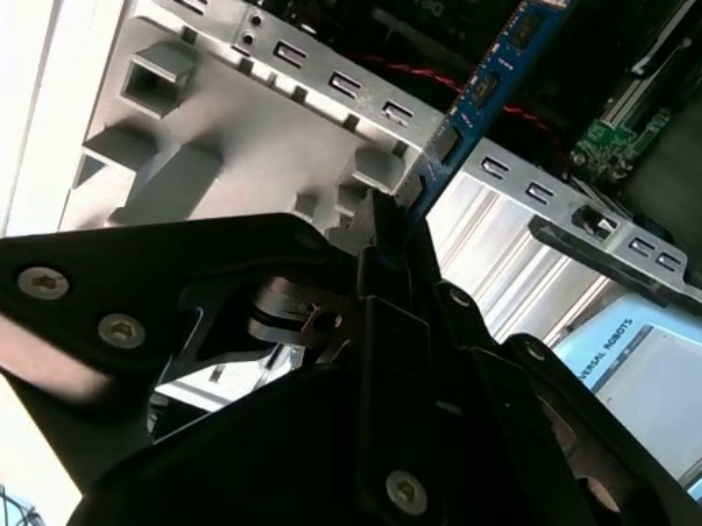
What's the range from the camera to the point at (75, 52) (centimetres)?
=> ~35.4 centimetres
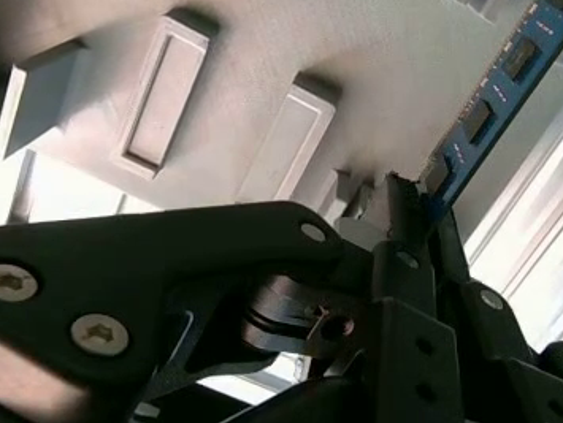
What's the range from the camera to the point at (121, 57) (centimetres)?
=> ~23.4 centimetres
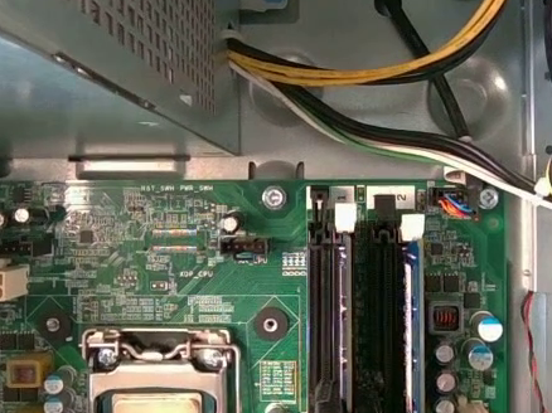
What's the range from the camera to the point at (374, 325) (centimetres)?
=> ~15.3 centimetres
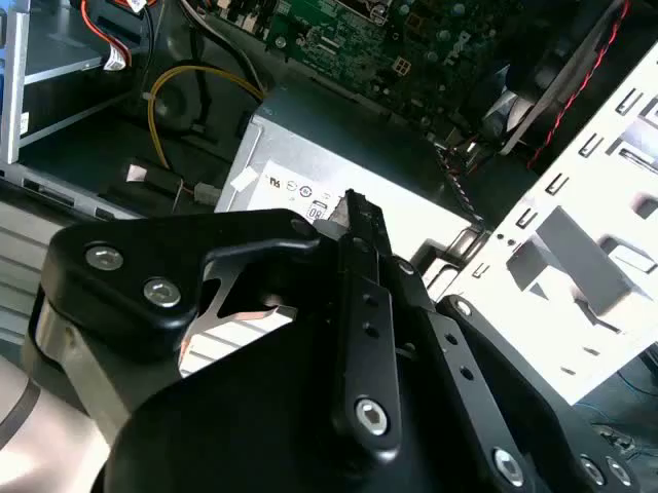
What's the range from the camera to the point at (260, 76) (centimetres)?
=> ~32.9 centimetres
